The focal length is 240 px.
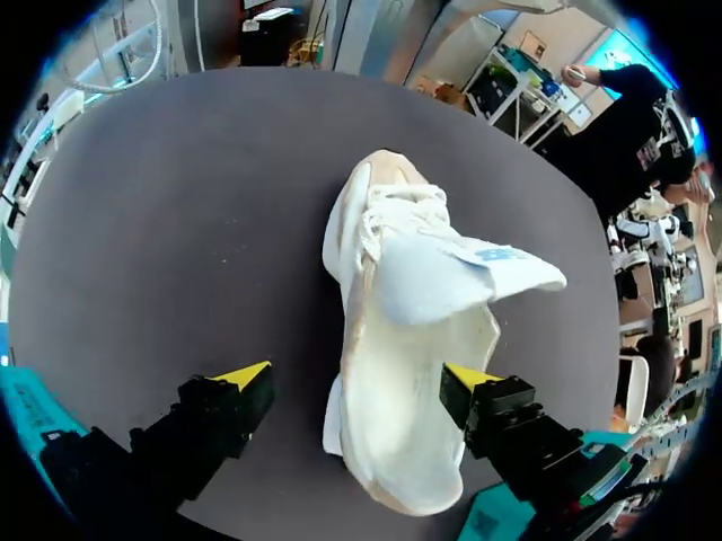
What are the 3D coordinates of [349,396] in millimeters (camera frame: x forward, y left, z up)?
(104, 5, -57)

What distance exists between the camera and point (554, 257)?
306 mm

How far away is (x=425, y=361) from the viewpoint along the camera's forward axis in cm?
13.9

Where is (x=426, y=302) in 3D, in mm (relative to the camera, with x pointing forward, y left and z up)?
(68, -20, -8)

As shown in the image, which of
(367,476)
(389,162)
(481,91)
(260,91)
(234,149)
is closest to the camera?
(367,476)

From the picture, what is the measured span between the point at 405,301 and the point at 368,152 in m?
0.246

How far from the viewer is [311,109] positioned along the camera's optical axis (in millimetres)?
267

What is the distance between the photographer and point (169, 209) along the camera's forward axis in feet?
0.629

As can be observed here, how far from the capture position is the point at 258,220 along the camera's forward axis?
0.212 metres

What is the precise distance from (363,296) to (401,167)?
0.132 m

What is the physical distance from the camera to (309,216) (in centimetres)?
22.4

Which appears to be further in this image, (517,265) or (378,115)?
(378,115)

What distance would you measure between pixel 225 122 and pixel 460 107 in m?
2.180

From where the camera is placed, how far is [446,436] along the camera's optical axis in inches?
4.54

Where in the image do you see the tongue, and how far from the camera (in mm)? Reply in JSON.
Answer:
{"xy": [451, 276], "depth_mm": 70}

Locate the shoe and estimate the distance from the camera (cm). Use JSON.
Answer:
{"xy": [406, 373], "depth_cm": 13.4}

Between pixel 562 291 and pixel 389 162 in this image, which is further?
pixel 562 291

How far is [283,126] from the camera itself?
248mm

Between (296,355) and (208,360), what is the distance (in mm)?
82
